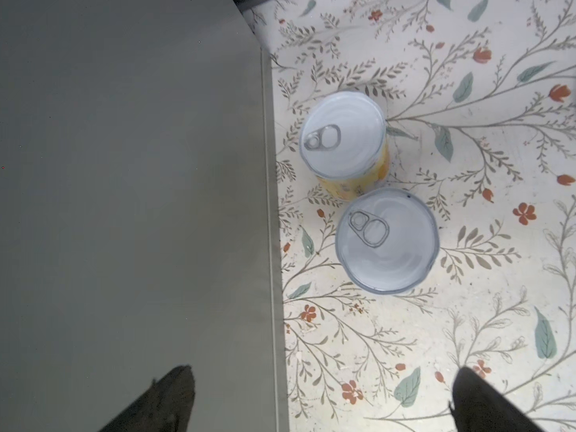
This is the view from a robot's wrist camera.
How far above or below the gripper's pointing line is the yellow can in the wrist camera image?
Up: 54mm
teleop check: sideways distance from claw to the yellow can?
Right: 20mm
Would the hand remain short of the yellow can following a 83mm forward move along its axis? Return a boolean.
True
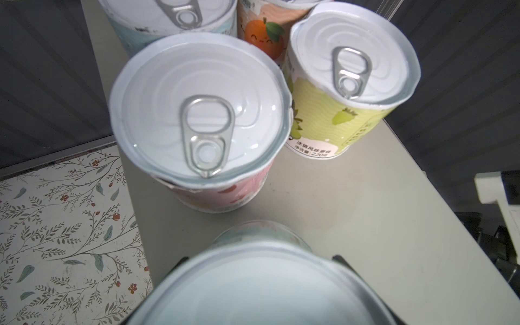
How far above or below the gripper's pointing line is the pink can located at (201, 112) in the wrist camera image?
Up: 71mm
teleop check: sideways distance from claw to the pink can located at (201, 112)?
Left: 24mm
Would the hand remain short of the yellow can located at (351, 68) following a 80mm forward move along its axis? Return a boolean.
False
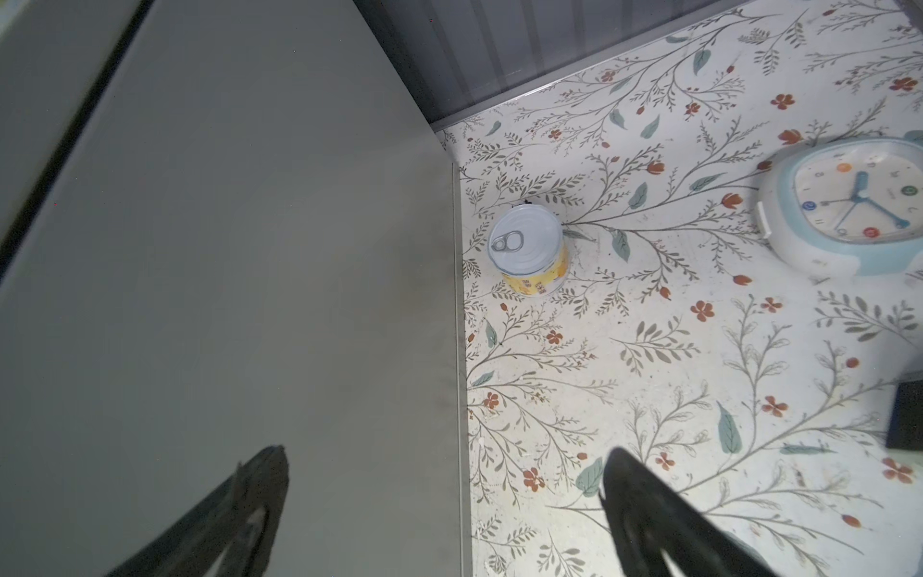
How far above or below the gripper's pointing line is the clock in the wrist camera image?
Up: 4mm
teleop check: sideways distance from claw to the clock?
Right: 283mm
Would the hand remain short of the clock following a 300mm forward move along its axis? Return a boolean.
False
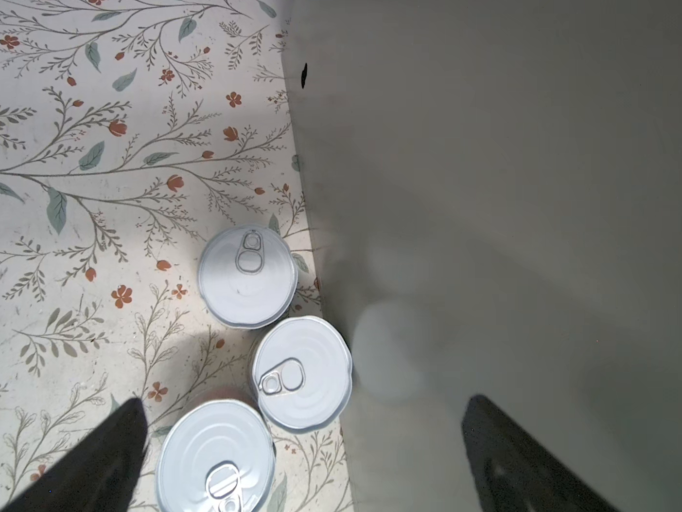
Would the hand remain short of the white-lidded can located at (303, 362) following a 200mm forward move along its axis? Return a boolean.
False
